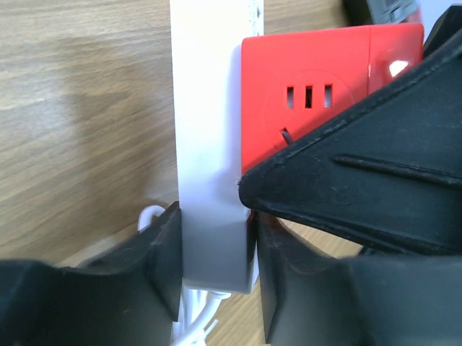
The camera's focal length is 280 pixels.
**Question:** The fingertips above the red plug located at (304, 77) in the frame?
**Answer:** No.

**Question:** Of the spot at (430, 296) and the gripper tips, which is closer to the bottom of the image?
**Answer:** The spot at (430, 296).

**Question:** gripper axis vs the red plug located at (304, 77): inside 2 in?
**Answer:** No.

